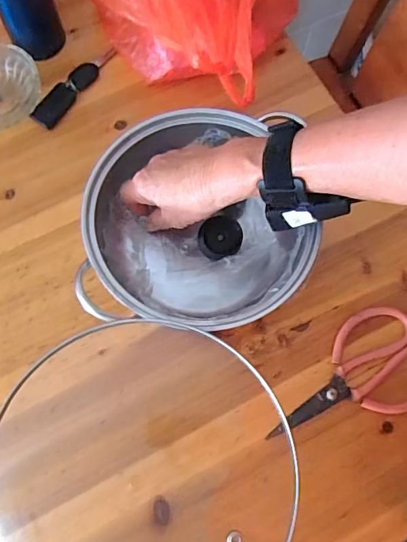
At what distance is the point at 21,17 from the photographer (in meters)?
0.483

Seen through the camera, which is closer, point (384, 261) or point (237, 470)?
point (237, 470)

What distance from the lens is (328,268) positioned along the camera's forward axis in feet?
1.590

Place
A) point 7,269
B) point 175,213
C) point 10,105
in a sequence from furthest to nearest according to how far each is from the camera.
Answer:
point 10,105 > point 7,269 > point 175,213

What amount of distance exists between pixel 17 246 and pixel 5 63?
0.227 meters

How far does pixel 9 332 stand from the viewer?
44.8cm

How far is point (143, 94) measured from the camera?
1.767 feet

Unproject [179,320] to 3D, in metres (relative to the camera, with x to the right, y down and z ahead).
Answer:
(-0.021, 0.042, 0.390)

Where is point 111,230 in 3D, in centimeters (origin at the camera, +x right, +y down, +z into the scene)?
(-9.6, -4.2, 46.8)

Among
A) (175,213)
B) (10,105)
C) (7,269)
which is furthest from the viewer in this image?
(10,105)

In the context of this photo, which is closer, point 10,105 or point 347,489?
point 347,489

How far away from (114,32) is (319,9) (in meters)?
0.877

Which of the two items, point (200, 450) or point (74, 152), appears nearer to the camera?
point (200, 450)

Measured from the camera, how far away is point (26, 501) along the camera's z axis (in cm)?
40.0

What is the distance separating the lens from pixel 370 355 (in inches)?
17.76

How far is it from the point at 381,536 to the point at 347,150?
33.9 centimetres

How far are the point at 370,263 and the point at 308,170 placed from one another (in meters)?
0.199

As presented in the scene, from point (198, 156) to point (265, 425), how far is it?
0.833 ft

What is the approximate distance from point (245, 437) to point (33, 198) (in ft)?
1.093

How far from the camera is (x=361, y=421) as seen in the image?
0.440 m

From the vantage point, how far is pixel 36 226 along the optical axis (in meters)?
0.485

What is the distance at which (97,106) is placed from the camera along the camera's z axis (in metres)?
0.530

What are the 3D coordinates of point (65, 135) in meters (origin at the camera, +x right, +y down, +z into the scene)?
(-0.160, -0.156, 0.515)
